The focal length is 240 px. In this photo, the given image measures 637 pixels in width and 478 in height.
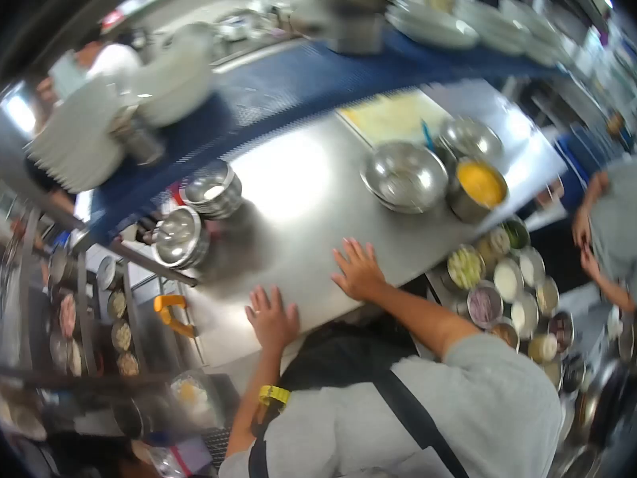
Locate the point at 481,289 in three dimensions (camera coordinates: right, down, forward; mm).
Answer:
(485, 151, 598)

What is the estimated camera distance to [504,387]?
142 mm

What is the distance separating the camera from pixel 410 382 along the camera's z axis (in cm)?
20.7

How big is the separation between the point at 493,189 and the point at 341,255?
51.0 centimetres

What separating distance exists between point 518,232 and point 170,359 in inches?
71.15

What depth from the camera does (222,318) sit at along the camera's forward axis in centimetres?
64.1

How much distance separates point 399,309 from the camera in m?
0.490

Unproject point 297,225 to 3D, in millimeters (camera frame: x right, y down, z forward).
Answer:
(-62, -41, 734)

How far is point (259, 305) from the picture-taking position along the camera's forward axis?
596 mm

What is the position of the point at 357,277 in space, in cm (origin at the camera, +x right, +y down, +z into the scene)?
(9.6, 9.4, 58.8)

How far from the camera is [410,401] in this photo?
0.183 metres

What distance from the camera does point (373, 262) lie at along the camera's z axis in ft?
1.992

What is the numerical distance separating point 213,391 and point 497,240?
1.314 meters

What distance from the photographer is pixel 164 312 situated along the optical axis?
0.503 metres

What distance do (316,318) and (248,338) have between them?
20.4cm

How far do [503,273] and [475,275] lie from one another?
114mm

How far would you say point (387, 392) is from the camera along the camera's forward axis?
8.32 inches

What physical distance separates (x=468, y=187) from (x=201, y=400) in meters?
1.419
